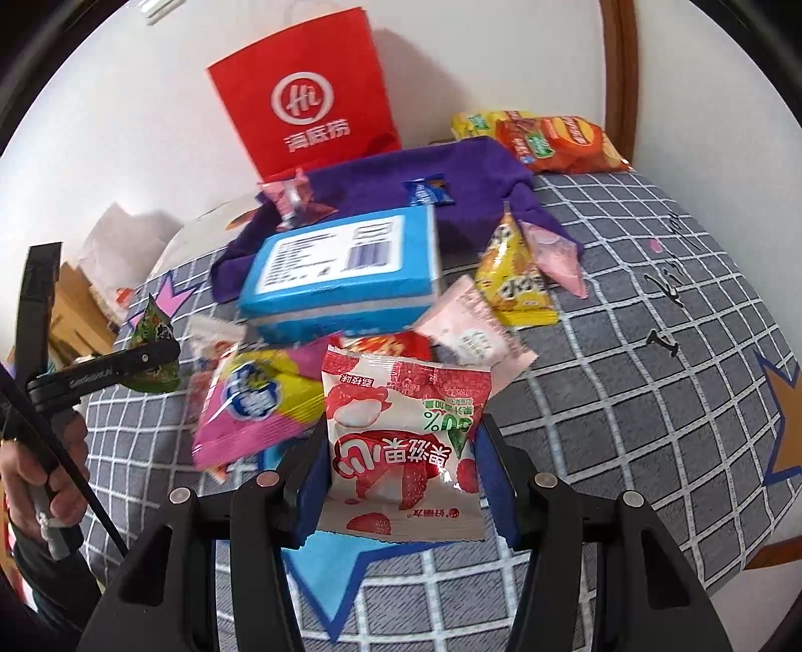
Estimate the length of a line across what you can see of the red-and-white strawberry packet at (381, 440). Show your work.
Physical size ≈ 5.0 cm
Edge pixels: (327, 437), (472, 447)
Size in the image = √((472 − 327)² + (447 − 437)²) = 145 px
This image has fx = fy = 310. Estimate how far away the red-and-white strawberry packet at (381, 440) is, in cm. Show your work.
Distance from the camera = focal length × physical size / size in the image = 310 × 5.0 / 145 = 10.7 cm
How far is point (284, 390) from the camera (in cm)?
17.0
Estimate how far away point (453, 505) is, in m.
0.097
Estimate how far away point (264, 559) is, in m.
0.048
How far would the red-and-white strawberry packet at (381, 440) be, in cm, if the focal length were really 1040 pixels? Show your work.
Distance from the camera = focal length × physical size / size in the image = 1040 × 5.0 / 145 = 35.9 cm
